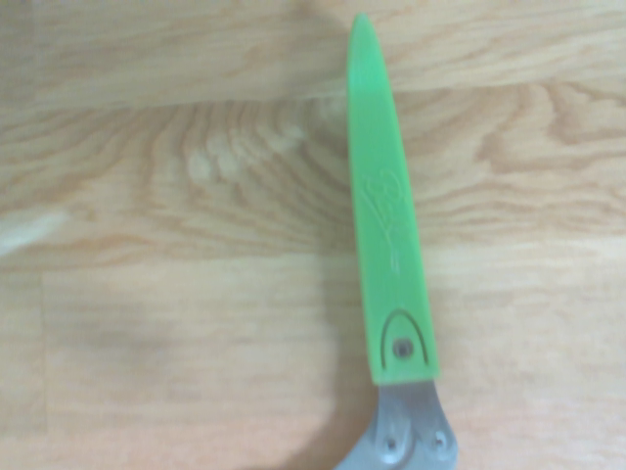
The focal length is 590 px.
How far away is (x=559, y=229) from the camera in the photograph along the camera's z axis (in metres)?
0.19

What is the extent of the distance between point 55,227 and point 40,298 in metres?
0.02

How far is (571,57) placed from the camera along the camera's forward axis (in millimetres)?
195

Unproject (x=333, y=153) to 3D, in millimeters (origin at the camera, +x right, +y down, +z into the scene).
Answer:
(6, -25, 192)

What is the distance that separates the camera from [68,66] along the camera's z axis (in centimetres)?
19.3

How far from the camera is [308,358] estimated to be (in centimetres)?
18.6

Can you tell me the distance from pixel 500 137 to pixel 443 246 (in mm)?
40

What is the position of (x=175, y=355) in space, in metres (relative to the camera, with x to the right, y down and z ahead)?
(-0.043, 0.039, 0.186)

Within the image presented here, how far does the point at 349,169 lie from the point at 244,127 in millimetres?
37

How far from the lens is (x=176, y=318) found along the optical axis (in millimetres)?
187

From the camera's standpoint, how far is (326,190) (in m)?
0.19

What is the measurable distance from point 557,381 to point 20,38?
0.665ft

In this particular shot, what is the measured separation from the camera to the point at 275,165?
0.627ft

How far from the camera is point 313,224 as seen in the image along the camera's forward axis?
0.19 meters

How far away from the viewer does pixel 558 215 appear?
0.626ft

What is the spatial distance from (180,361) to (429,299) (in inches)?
3.18

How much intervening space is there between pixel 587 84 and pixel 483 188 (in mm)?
48

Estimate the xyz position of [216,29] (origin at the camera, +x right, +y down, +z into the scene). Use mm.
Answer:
(-32, -65, 194)
